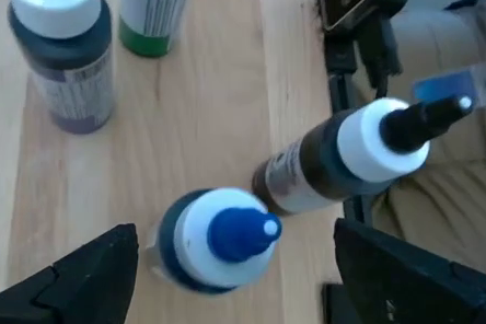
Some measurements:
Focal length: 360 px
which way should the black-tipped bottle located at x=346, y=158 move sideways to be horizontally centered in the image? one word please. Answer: left
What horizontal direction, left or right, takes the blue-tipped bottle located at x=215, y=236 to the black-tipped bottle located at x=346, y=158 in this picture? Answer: right
